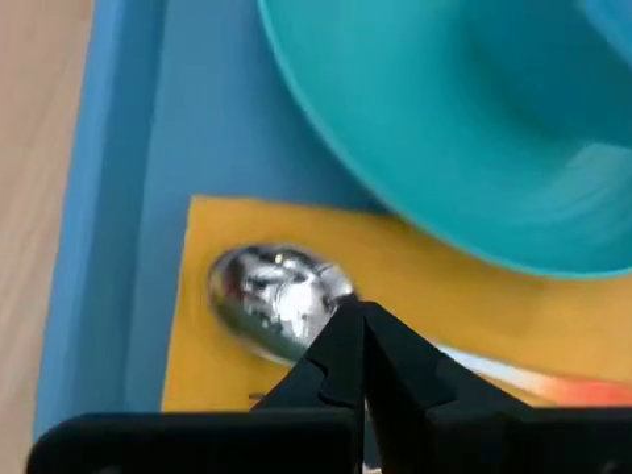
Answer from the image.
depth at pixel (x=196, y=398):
5.3 inches
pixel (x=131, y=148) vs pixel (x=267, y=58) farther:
pixel (x=267, y=58)
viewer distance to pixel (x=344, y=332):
3.4 inches
